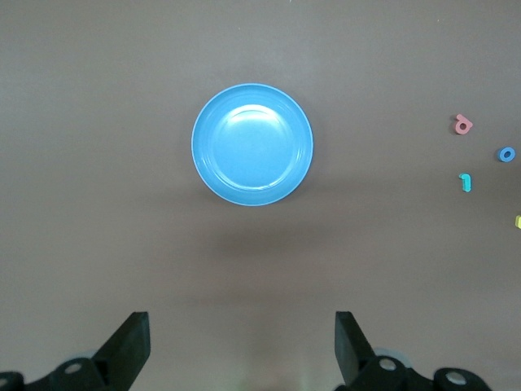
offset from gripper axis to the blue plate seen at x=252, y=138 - 0.007 m to the left; 0.131 m up
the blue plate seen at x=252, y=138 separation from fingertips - 0.392 m
